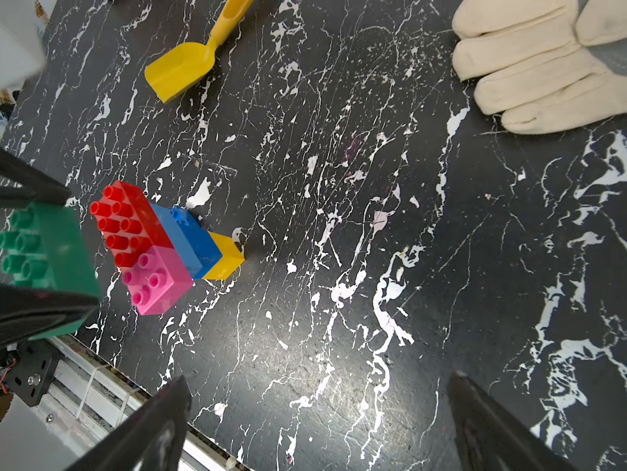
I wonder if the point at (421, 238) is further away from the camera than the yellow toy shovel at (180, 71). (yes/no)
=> no
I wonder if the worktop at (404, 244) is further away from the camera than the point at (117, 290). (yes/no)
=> no
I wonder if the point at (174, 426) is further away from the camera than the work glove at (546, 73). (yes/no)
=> no
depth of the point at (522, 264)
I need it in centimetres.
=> Roughly 20.9 centimetres.
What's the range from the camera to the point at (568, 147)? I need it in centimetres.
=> Maybe 21.1 centimetres.
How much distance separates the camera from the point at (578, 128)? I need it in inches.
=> The point at (578, 128) sits about 8.3 inches away.
